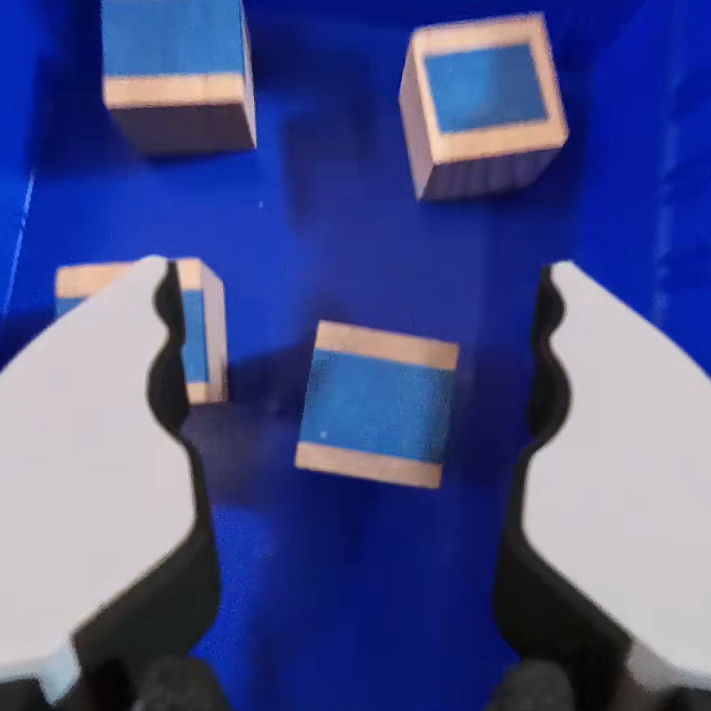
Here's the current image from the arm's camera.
distance from point (441, 227) to point (110, 707) (inches): 7.2
estimated depth of point (418, 497) (inches): 8.9
farther from camera (point (441, 227) vs point (687, 95)): point (441, 227)
